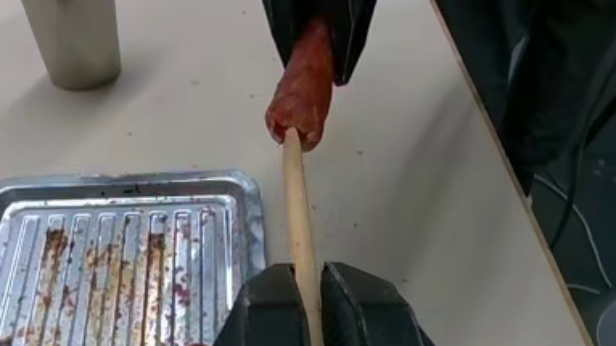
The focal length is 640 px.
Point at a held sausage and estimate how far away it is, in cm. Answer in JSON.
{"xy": [303, 79], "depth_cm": 16.9}
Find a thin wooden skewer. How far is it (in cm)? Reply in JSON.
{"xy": [296, 210], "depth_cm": 12.1}
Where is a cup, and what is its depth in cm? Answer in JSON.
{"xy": [76, 0], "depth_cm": 36.0}
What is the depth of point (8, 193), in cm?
33.0
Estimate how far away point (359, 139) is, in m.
0.361
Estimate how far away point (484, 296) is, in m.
0.288
